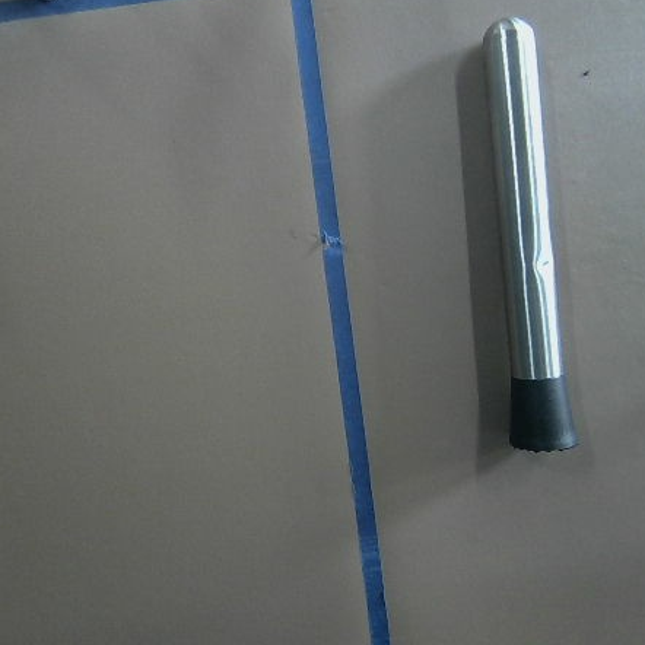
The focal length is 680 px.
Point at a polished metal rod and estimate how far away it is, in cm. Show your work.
Position in the image: (543, 426)
Opposite edges: (500, 20), (544, 450)
Size in the image = √((544 - 500)² + (450 - 20)²) = 432 px
True size ≈ 20.7 cm
Distance = focal length × true size / size in the image = 680 × 20.7 / 432 = 32.6 cm
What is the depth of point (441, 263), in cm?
34.6
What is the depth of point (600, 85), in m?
0.339
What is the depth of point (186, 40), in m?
0.336
